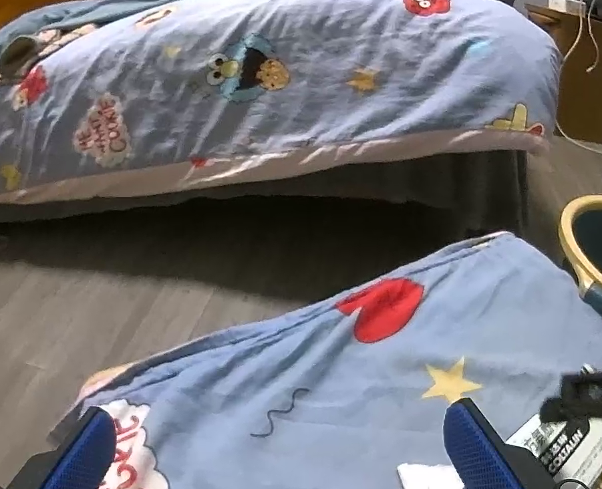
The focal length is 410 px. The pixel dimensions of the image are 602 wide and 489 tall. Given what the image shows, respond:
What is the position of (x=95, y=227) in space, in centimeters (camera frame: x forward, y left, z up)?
(104.9, 56.9, 6.0)

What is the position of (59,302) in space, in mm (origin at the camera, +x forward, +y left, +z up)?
(818, 550, -121)

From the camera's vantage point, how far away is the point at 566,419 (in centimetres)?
19.7

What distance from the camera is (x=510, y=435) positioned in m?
0.268

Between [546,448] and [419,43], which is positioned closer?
[546,448]

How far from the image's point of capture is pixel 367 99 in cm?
59.3

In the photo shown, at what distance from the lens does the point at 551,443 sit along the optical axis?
229 millimetres

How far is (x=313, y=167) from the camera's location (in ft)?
2.112

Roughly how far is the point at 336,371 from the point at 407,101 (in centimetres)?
40.7

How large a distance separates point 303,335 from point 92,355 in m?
0.526

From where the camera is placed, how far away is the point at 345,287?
769 mm

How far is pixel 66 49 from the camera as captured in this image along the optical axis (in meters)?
0.812

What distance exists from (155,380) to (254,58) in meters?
0.542

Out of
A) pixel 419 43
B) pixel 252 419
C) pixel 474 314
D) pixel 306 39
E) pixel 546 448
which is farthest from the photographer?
pixel 306 39

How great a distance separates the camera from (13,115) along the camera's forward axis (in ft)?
2.689

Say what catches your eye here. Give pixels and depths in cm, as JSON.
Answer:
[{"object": "blue cartoon duvet", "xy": [228, 73], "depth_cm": 66.6}, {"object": "grey wooden floor", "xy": [15, 307], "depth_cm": 82.1}, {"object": "box", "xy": [572, 444], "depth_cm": 22.6}, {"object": "cloth", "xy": [282, 374], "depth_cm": 33.6}]

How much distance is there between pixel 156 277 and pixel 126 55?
47.6cm

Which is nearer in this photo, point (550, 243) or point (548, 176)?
point (550, 243)
